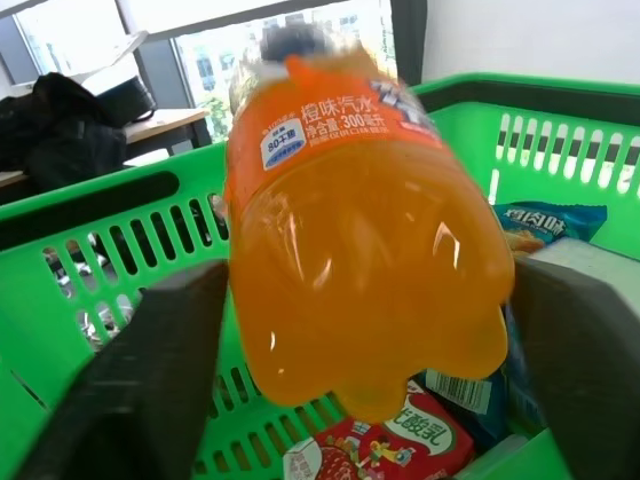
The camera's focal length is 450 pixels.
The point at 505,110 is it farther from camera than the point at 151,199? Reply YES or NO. YES
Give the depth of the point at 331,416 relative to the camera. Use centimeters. about 29.3cm
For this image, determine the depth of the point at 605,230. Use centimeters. about 31.7cm
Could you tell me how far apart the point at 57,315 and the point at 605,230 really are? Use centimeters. about 37.8cm
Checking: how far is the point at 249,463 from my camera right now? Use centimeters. about 27.9cm
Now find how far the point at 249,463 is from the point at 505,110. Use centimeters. about 32.0cm
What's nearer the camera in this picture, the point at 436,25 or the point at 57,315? the point at 57,315
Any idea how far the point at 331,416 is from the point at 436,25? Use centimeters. about 76.5cm
